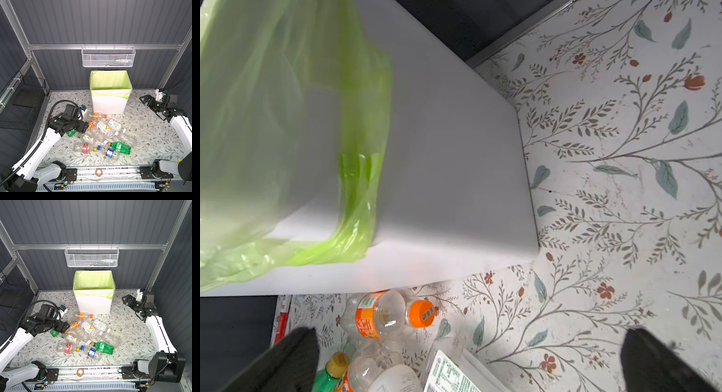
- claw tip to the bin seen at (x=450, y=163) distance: 0.18m.
